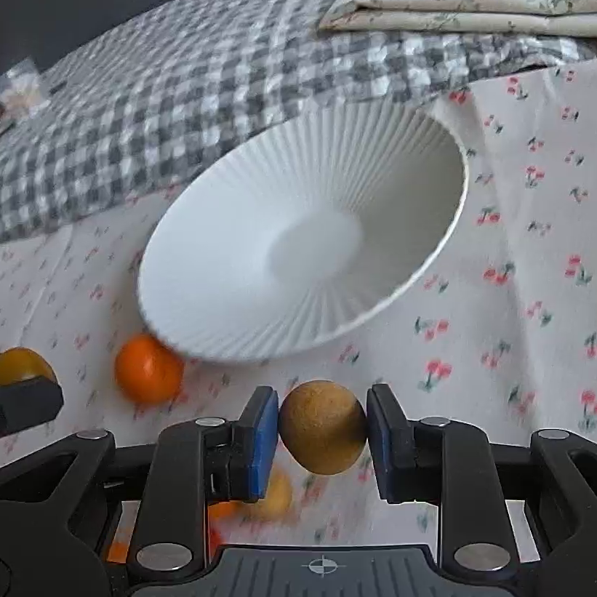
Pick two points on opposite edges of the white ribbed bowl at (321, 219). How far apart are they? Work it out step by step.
Physical size ≈ 20.7 cm
Edge pixels: (145, 320), (459, 147)
Size in pixels = √((459 − 145)² + (320 − 147)²) = 359 px
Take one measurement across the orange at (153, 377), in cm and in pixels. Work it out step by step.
Physical size ≈ 4.3 cm
Edge pixels: (118, 351), (177, 395)
Size in pixels = √((177 − 118)² + (395 − 351)²) = 74 px
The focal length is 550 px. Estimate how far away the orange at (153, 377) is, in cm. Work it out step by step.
Depth = focal length × physical size ÷ size in pixels = 550 × 4.3 ÷ 74 = 32.0 cm
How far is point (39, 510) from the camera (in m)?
0.06
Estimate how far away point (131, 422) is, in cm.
31.0
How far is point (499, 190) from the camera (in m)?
0.32
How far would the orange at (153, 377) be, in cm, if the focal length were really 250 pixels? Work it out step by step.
Depth = focal length × physical size ÷ size in pixels = 250 × 4.3 ÷ 74 = 14.5 cm
